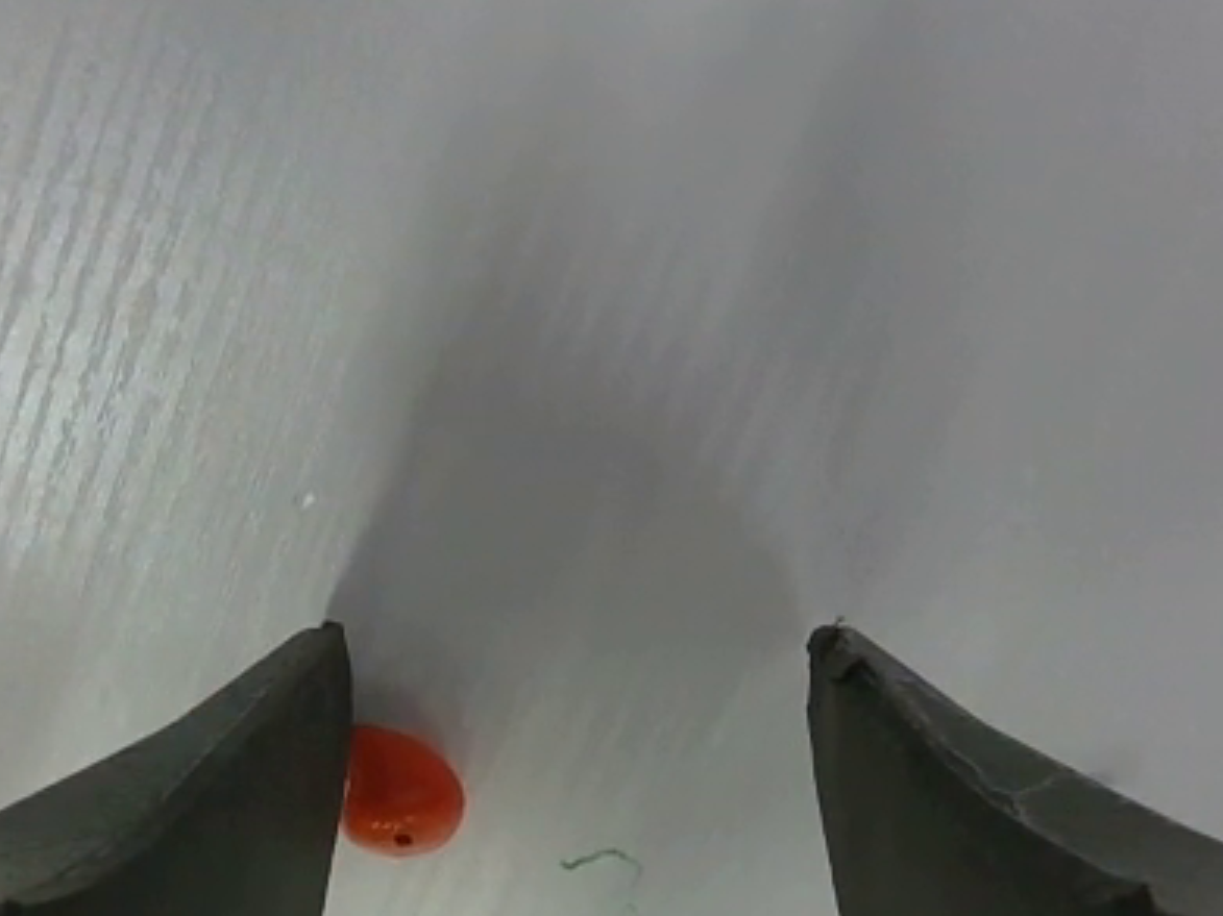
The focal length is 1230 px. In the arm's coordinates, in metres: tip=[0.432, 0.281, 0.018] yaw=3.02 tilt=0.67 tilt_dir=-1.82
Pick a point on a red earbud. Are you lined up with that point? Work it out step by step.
Red earbud: pixel (398, 789)
Where the gripper would land if lowered vertically: (575, 638)
Error right in the image: about -0.022 m
Error up in the image: about -0.017 m
Image right, in the arm's axes = (cos(yaw), sin(yaw)) = (cos(3.02), sin(3.02)) = (-0.993, 0.121)
Image up, in the arm's axes = (-sin(yaw), cos(yaw)) = (-0.121, -0.993)
Move = error right * image right + error up * image up = -0.022 * (-0.993, 0.121) + (-0.017) * (-0.121, -0.993) = (0.024, 0.014) m
New position = tip + move = (0.432, 0.281) + (0.024, 0.014) = (0.456, 0.295) m
Length of the move = sqrt(0.024^2 + 0.014^2) = 0.028 m
Lined up (within 0.02 m)? 0.028 >= 0.02, so no
